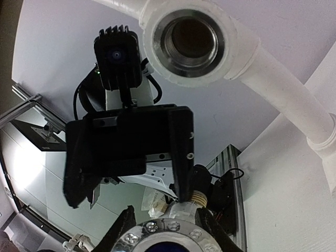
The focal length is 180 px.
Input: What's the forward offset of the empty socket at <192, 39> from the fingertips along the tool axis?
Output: 1.7 centimeters
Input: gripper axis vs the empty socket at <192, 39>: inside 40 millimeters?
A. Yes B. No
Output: B. No
